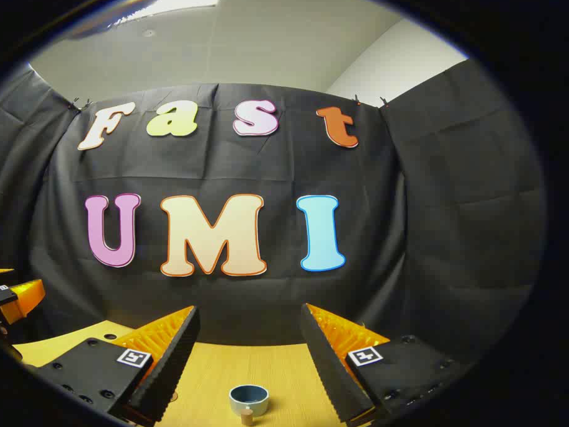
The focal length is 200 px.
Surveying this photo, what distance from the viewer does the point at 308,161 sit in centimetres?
79.1

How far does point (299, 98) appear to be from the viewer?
36.56 inches

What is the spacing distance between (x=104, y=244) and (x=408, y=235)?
1.228 meters

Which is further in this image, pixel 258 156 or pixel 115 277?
pixel 258 156

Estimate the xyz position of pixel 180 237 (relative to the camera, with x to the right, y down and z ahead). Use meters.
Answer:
(-0.344, 0.090, 0.591)

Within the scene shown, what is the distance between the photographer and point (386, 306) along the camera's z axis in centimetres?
70.4

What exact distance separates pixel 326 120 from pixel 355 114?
0.280 metres

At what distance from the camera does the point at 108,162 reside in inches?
20.17

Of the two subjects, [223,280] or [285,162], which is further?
[285,162]

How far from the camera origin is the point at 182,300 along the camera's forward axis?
55.7 cm

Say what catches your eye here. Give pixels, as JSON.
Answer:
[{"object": "wooden desktop", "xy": [220, 370]}, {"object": "small blue-grey cup", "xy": [249, 398]}]

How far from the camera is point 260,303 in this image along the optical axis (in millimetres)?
618

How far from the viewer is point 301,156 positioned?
31.18 inches

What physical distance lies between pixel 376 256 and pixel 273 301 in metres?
0.460

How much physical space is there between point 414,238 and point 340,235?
38.3 cm

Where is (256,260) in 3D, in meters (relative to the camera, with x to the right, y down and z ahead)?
(-0.091, 0.181, 0.644)

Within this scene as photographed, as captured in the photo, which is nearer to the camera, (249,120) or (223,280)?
(223,280)

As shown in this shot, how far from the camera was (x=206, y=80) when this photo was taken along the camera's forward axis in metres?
1.512
